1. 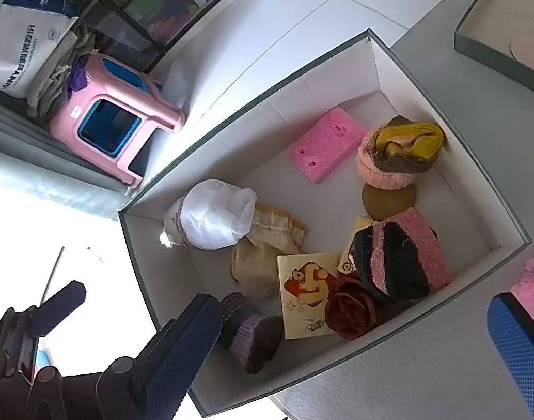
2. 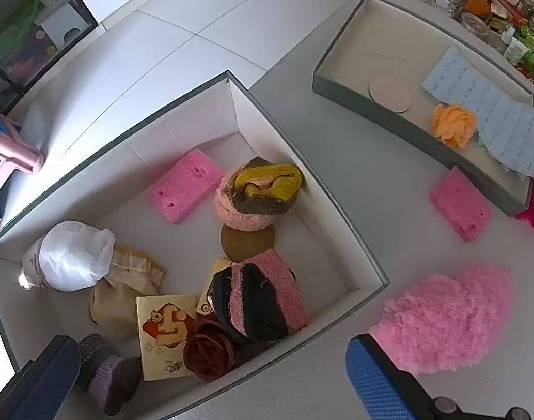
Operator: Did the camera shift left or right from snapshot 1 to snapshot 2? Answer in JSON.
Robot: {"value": "right"}
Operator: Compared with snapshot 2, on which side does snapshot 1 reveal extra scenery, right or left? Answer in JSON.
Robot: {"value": "left"}
